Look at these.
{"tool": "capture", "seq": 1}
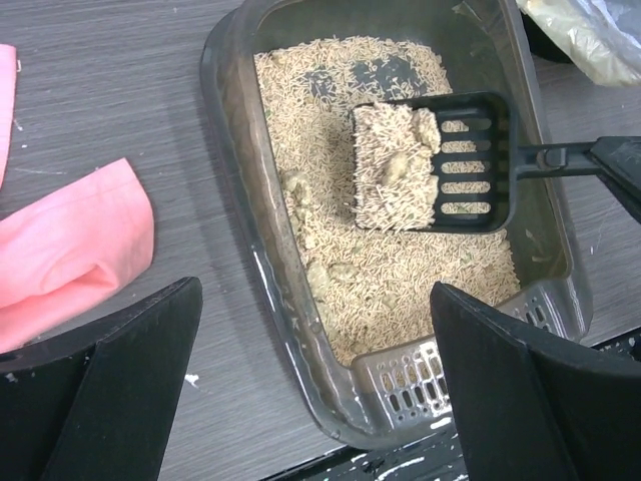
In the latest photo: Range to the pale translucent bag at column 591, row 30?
I'd estimate 0.328 m.
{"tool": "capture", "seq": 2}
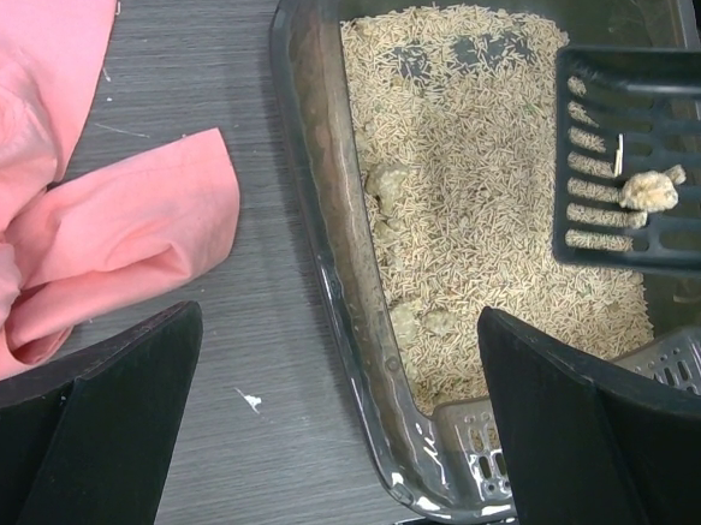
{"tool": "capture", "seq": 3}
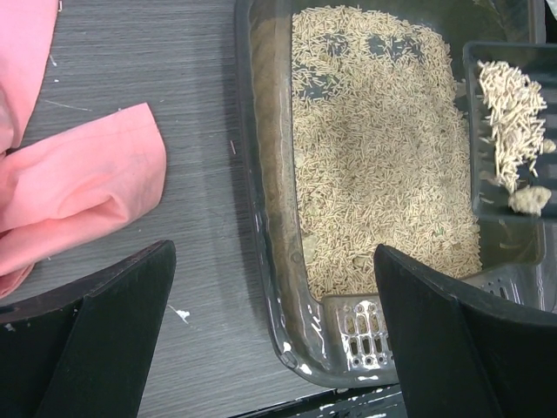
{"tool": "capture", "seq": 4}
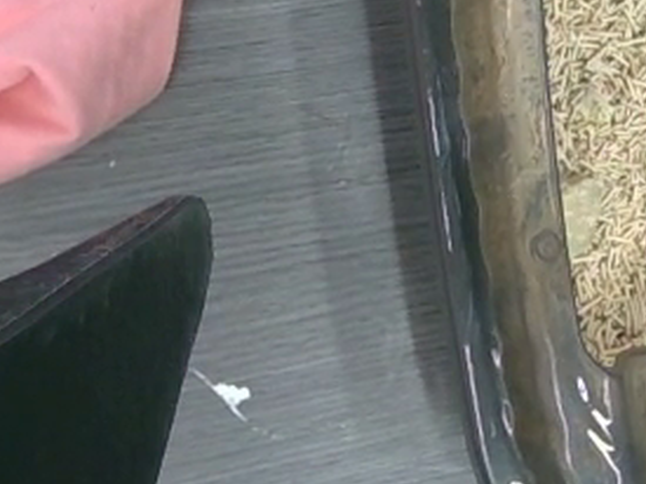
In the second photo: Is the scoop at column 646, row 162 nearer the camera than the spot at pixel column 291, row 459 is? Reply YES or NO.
YES
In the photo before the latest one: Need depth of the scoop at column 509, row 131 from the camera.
I'd say 0.190 m.
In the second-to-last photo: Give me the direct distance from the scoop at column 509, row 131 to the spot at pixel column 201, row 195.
About 0.233 m, straight-line.
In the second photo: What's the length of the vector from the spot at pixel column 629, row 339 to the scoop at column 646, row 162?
0.192 m
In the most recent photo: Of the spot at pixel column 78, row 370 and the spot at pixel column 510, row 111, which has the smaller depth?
The spot at pixel column 78, row 370 sits closer.
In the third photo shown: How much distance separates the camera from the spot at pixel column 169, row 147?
Around 0.303 m.
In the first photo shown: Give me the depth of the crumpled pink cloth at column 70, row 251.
That's 0.284 m.
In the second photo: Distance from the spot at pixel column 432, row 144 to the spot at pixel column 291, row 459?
Best guess: 0.242 m.
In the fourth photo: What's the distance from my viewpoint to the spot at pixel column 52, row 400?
0.106 m from the camera.
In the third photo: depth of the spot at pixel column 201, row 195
It's about 0.307 m away.
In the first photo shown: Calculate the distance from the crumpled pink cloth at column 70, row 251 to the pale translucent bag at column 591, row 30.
Roughly 0.454 m.
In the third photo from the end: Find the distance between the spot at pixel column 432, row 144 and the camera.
The spot at pixel column 432, row 144 sits about 0.339 m away.
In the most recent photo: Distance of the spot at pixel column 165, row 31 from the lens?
Roughly 0.288 m from the viewpoint.
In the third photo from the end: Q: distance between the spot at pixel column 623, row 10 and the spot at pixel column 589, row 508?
0.360 m
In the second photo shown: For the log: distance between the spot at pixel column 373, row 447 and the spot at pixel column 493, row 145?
roughly 0.226 m
